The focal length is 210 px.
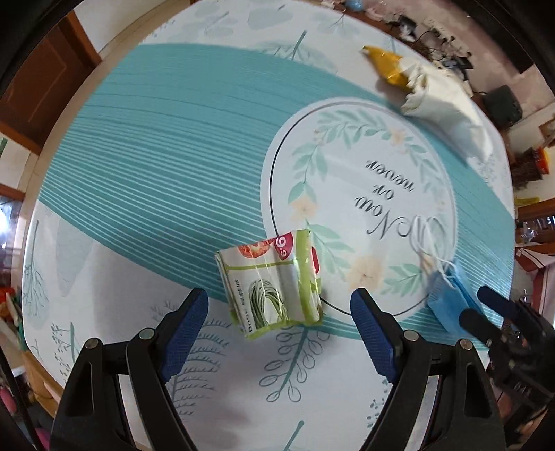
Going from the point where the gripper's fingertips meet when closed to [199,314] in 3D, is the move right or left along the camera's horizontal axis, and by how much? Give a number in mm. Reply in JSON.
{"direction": "left", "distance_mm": 40}

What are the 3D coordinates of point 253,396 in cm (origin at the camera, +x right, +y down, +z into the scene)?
(-1.8, 12.3, 12.9)

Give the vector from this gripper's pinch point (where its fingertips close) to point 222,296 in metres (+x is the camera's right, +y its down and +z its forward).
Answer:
(-0.036, 0.006, 0.006)

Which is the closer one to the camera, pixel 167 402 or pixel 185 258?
pixel 167 402

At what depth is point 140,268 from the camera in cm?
13.1

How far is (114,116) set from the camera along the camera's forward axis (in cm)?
13.9

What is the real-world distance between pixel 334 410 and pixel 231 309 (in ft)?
0.43

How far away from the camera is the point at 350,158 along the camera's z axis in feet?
0.52

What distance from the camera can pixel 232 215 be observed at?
142 millimetres

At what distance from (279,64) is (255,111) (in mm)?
72

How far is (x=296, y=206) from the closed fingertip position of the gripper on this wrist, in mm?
59

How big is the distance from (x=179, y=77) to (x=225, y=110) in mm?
74

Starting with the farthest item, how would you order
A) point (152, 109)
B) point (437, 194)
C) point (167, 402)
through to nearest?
1. point (437, 194)
2. point (152, 109)
3. point (167, 402)

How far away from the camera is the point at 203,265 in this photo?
0.14 metres

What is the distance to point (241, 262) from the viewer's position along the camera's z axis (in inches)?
4.96

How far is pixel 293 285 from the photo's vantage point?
0.12 metres

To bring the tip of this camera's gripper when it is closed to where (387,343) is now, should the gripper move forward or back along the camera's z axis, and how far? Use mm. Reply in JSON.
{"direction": "back", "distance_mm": 62}

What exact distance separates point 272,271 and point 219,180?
0.07 metres

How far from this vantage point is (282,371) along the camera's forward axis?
0.13 meters

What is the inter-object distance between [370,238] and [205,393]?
0.18 meters

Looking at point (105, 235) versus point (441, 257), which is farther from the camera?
point (441, 257)

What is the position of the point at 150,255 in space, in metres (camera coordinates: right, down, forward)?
(-0.090, 0.015, 0.133)

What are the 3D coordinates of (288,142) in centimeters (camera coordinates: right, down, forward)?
(0.9, -7.1, 15.3)

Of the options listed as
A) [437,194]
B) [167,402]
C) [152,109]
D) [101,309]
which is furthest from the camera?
[437,194]

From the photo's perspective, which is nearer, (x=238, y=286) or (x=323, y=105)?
(x=238, y=286)

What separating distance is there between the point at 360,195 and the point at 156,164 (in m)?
0.16

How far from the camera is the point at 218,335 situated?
0.434ft
